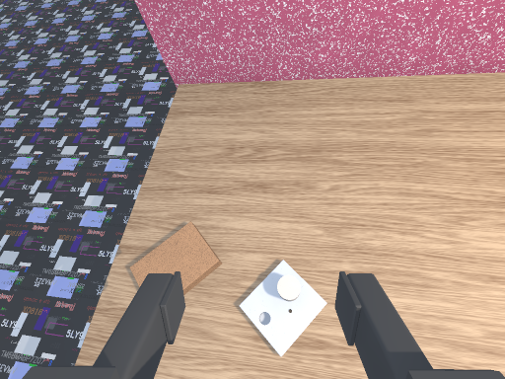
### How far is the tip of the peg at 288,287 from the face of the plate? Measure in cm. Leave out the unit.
3

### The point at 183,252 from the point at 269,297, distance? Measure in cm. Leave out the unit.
17

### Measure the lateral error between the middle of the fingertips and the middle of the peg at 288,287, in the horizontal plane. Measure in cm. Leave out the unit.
4

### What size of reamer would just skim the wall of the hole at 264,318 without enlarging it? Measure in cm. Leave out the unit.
2

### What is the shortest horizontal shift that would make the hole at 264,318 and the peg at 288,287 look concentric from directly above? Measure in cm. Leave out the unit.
6

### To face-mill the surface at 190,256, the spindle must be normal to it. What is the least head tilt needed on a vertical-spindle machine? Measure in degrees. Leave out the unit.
0

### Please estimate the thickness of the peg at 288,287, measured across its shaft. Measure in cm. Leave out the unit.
4

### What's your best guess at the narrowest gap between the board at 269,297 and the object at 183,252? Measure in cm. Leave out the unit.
8

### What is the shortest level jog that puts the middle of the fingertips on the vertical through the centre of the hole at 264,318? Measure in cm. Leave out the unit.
3

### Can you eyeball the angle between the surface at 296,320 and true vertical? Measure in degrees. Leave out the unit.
90

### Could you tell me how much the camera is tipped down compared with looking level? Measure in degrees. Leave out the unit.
61

